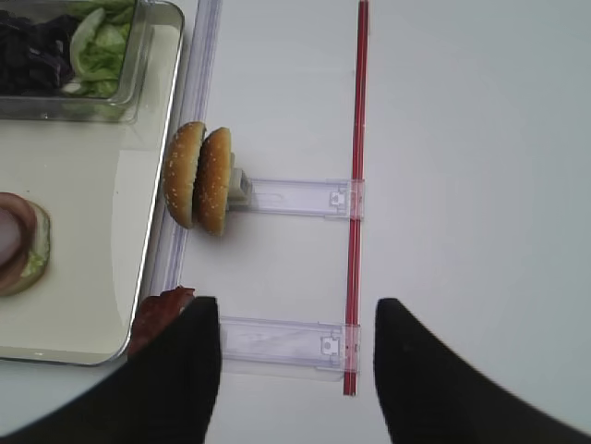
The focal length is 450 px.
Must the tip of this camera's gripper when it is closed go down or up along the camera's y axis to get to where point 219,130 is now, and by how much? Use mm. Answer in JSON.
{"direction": "up", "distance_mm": 96}

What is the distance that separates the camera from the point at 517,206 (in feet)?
1.359

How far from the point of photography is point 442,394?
2.90 inches

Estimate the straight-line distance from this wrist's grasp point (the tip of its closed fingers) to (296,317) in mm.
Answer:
282

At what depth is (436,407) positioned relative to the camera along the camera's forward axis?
0.236 ft

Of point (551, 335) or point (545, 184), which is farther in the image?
point (545, 184)

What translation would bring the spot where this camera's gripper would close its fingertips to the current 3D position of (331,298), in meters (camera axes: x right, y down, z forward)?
(0.030, 0.047, 0.278)

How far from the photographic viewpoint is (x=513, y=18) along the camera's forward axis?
1.561 feet

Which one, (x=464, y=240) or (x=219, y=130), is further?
(x=464, y=240)

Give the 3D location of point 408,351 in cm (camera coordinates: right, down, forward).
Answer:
(2.2, 2.8, 8.8)

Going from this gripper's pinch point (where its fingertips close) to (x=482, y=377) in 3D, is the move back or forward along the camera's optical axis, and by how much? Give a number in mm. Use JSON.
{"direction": "back", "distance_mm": 39}

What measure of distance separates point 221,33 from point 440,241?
0.315 metres

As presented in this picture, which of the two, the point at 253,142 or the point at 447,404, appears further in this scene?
the point at 253,142

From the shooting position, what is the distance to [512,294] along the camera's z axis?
39.0 centimetres

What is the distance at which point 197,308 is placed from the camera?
0.108m

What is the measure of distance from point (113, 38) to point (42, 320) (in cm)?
27.8

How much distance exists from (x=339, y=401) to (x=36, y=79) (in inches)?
16.44

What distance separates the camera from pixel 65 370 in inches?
15.35

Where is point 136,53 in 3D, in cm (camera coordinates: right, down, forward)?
(-15.9, -15.2, 44.6)

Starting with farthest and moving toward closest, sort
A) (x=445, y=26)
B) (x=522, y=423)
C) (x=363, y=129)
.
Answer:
(x=445, y=26) > (x=363, y=129) > (x=522, y=423)

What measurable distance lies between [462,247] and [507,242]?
0.131 ft

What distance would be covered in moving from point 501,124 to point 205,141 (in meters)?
0.283

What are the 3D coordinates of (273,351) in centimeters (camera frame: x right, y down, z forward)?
(-2.1, 12.3, 38.6)

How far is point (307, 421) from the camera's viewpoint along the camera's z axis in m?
0.369

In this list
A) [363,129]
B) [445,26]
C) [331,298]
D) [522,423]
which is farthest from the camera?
[445,26]

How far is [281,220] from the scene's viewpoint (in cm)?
42.2

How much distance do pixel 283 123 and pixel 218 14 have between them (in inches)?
6.01
